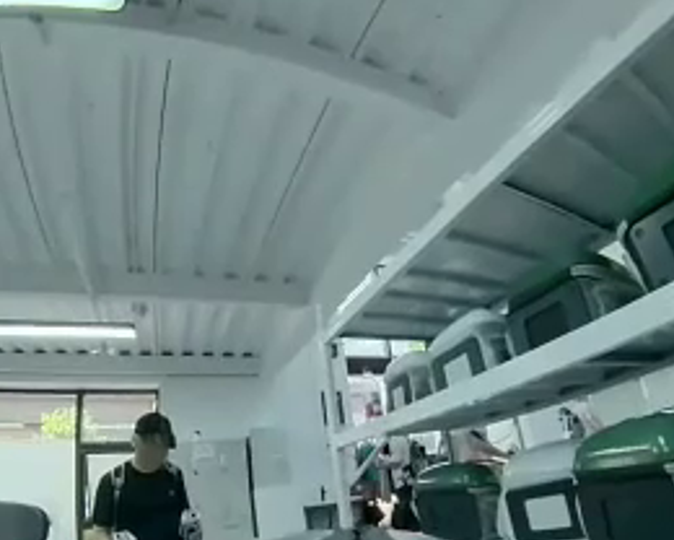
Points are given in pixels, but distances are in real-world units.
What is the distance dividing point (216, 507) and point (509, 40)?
4.123 meters

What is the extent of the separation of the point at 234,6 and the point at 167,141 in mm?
753

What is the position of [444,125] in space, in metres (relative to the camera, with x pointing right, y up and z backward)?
(0.483, 0.674, -1.754)

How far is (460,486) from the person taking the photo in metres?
0.974

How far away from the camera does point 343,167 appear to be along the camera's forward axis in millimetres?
2211

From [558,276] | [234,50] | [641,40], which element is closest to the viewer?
[641,40]

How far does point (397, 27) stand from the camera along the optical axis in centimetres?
151.4

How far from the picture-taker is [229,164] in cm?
208.3

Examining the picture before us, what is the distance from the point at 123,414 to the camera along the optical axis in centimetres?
387.4

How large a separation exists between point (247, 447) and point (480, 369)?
11.188ft

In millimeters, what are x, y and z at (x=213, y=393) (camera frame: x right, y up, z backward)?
(-1369, -1314, -4047)

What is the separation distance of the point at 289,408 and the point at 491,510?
3.540m

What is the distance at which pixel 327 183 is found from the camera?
7.533 feet

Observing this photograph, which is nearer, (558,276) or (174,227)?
(558,276)

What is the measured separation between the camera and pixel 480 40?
1560 millimetres

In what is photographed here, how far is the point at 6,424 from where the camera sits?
332.6cm

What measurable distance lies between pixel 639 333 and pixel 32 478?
16.347ft

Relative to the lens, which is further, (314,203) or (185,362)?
(185,362)

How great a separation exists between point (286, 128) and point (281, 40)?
509 mm

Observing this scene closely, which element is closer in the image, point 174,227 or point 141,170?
point 141,170

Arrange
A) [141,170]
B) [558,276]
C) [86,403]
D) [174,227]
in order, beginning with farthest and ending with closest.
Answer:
[86,403]
[174,227]
[141,170]
[558,276]

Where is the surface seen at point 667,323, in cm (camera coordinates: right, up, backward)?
(45.9, -5.7, -43.5)

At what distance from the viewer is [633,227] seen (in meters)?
0.590
